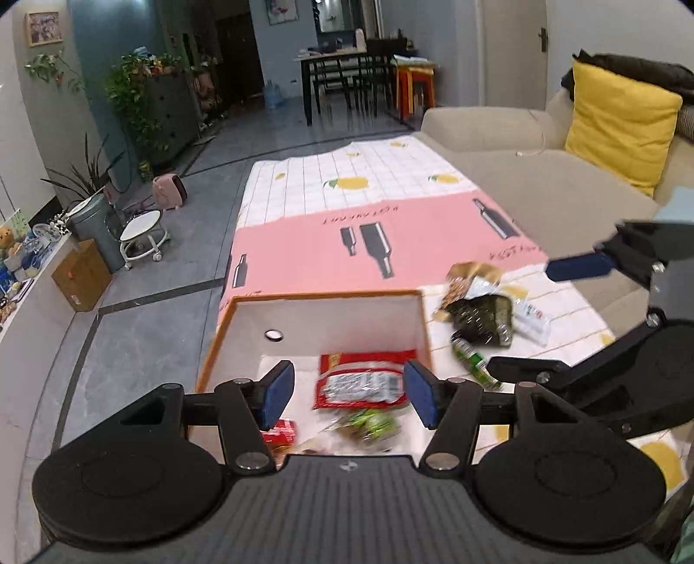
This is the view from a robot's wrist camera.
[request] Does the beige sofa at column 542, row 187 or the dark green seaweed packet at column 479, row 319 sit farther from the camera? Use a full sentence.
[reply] Depth comparison of the beige sofa at column 542, row 187 and the dark green seaweed packet at column 479, row 319: the farther is the beige sofa.
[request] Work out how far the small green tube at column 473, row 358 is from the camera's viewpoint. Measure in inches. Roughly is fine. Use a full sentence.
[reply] The small green tube at column 473, row 358 has a depth from the camera of 15 inches.
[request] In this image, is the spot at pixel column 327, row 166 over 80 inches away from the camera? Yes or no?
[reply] no
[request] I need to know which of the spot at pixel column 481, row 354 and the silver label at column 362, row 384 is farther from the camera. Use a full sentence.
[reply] Of the two, the spot at pixel column 481, row 354 and the silver label at column 362, row 384, the farther is the spot at pixel column 481, row 354.
